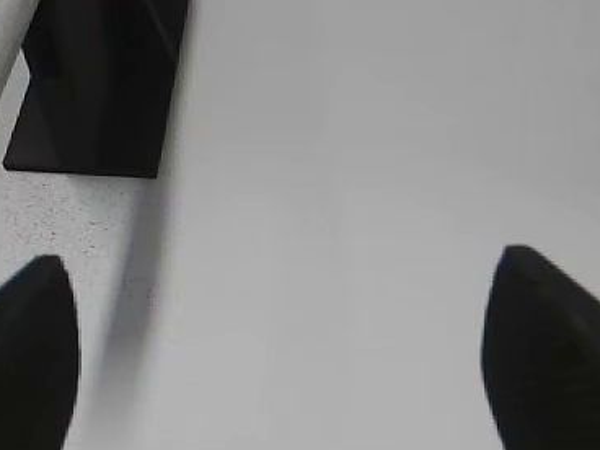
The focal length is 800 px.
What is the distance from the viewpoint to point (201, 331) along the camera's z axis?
0.374 metres

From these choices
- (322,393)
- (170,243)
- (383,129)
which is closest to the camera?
(322,393)

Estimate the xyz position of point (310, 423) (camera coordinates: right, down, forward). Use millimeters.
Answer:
(4, 85, 355)

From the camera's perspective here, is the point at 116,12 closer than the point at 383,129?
Yes

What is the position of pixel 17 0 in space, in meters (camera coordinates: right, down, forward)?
(-0.100, -0.079, 0.277)

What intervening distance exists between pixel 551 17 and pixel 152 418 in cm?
33.7

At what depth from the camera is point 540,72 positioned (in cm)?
46.9

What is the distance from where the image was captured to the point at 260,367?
367 mm

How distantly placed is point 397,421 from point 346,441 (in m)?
0.024

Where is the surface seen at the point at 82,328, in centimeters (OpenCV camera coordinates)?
(-9.9, 4.7, 37.2)

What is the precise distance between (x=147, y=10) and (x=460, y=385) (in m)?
0.245

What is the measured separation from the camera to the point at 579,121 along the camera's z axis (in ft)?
1.477

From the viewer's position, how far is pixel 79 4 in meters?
0.349

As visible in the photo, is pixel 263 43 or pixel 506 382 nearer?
pixel 506 382

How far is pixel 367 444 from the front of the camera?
352mm

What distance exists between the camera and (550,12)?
19.51 inches

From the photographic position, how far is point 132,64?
444mm

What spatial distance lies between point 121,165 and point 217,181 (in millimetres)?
51

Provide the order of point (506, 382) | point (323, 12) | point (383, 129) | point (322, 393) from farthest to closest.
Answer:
point (323, 12)
point (383, 129)
point (322, 393)
point (506, 382)

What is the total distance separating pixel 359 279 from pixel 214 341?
76 millimetres

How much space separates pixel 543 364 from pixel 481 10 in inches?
16.89

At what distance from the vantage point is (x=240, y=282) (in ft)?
1.271

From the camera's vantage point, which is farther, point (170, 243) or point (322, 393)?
point (170, 243)
